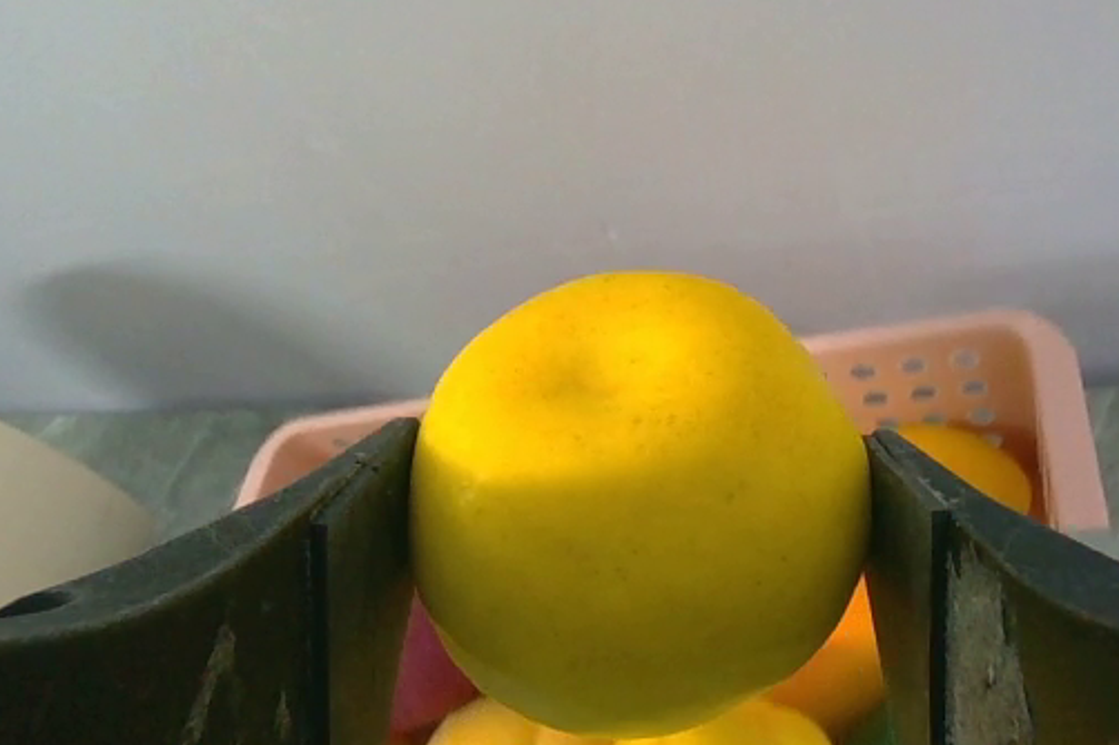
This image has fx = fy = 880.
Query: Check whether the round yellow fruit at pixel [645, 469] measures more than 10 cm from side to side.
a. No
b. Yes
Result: a.
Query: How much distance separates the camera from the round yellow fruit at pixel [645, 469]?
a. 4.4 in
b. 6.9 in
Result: a.
